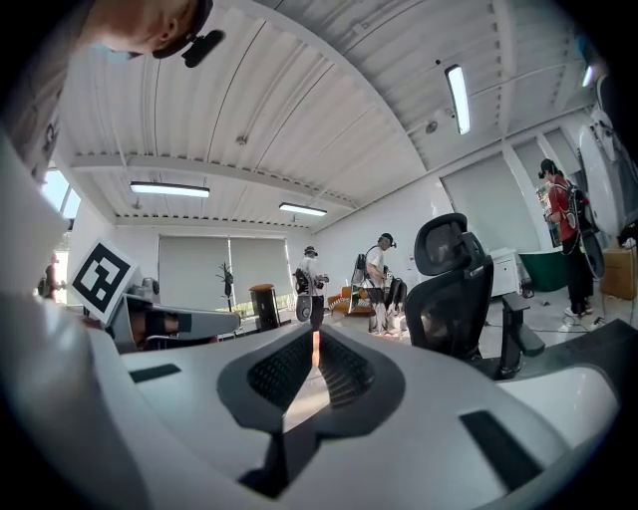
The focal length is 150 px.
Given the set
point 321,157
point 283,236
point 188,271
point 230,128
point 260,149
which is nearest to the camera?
point 230,128

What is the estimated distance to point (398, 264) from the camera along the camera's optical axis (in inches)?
121.50

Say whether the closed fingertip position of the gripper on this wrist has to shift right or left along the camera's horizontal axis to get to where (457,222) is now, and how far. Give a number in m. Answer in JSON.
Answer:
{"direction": "right", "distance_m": 0.488}

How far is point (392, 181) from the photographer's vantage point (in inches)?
117.86

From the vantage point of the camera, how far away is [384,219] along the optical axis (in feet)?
11.049

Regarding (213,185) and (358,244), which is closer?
(213,185)

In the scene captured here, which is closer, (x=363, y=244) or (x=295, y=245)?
(x=363, y=244)

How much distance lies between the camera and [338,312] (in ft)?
12.630

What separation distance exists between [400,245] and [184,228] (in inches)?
198.02

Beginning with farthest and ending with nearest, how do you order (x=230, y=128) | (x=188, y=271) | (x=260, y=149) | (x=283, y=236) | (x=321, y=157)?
1. (x=283, y=236)
2. (x=188, y=271)
3. (x=321, y=157)
4. (x=260, y=149)
5. (x=230, y=128)

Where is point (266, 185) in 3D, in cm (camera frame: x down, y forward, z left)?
(-107.8, 224.4, 83.3)

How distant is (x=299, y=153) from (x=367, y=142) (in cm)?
103.4

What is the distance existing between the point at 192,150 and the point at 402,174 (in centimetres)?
367.7

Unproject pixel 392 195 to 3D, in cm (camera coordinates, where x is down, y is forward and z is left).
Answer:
(-133.3, 320.4, -174.3)

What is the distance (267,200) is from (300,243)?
77.65 inches

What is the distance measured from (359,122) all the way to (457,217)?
1.926 meters

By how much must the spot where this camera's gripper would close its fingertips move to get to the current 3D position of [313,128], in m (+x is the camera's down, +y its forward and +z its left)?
(-1.607, 1.472, 0.051)

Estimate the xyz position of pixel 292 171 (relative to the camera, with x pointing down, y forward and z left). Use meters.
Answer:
(-1.349, 2.320, 0.428)

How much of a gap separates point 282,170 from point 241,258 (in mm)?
2556

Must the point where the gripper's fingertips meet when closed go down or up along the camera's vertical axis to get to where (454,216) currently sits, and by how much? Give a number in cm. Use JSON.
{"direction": "up", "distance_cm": 17.5}

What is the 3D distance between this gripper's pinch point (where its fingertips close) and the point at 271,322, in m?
3.673

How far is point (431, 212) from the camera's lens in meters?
2.603

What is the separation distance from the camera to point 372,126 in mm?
1603

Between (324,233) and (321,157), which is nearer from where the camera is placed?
(321,157)

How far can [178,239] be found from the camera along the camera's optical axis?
285.8cm

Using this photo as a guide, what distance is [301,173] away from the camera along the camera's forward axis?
7.910 feet

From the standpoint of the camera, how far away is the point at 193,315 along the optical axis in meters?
0.120
